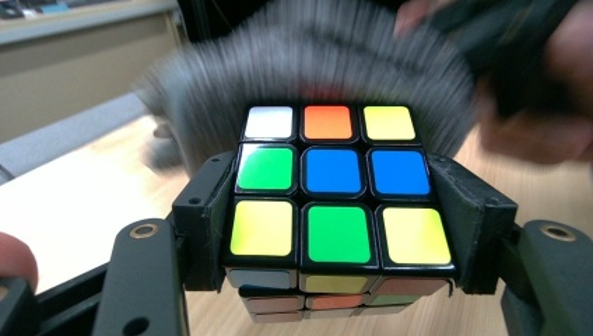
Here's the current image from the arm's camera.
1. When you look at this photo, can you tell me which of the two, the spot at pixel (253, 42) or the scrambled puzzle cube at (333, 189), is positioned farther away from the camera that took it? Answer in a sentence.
In this photo, of the spot at pixel (253, 42) and the scrambled puzzle cube at (333, 189), the more distant one is the spot at pixel (253, 42).
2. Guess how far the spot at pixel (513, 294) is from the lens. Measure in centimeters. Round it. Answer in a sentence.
The distance from the camera to the spot at pixel (513, 294) is 6 centimeters.
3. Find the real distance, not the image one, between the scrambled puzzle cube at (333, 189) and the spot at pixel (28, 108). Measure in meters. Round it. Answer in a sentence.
The actual distance between the scrambled puzzle cube at (333, 189) and the spot at pixel (28, 108) is close to 1.62 meters.
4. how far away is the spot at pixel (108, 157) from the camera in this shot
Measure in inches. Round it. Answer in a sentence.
The z-distance from the camera to the spot at pixel (108, 157) is 16 inches.
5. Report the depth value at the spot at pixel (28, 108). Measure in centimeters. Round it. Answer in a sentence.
From where the picture was taken, the spot at pixel (28, 108) is about 124 centimeters away.
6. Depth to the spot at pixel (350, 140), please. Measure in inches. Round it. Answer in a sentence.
Along the camera's viewing axis, the spot at pixel (350, 140) is 4 inches out.
